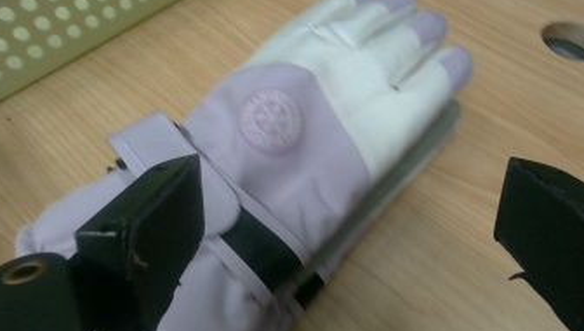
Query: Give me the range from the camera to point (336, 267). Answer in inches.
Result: 8.0
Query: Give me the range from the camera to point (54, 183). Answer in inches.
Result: 9.5
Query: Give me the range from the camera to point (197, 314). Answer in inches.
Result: 5.4
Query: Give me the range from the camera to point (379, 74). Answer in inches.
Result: 7.3
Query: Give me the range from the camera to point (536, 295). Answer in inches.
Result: 7.5
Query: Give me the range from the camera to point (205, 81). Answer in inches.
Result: 11.2
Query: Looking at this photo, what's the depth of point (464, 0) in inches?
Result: 12.8
